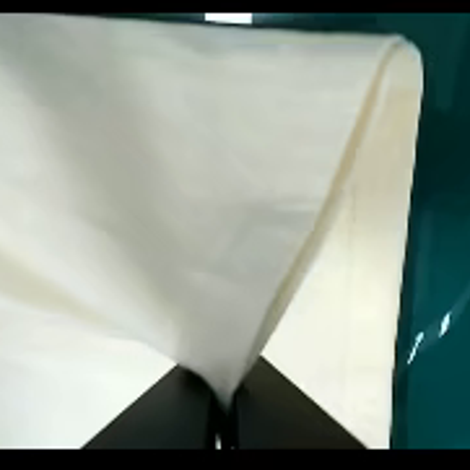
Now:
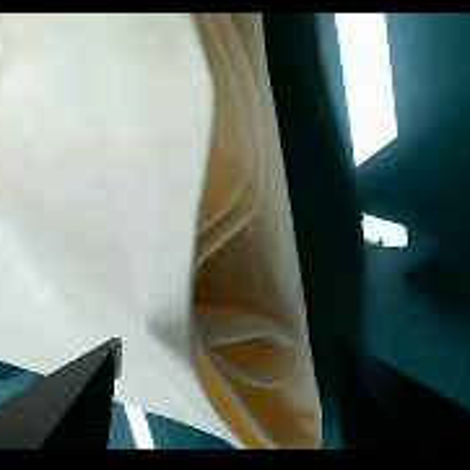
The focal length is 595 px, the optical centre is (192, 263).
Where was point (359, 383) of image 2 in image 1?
on the gripper
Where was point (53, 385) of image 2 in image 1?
on the gripper
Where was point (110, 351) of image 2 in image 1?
on the gripper
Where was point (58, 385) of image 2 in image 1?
on the gripper
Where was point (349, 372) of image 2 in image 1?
on the gripper
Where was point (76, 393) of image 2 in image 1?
on the gripper
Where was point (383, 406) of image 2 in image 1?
on the gripper
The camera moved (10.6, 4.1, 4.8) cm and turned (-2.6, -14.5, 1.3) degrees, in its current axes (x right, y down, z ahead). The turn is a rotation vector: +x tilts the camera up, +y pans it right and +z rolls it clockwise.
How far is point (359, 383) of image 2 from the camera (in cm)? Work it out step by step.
Same point in image 1: it moves with the camera, so can't triangulate
Depth ≈ 13.7 cm
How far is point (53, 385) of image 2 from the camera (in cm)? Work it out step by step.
Same point in image 1: it moves with the camera, so can't triangulate
Depth ≈ 13.3 cm
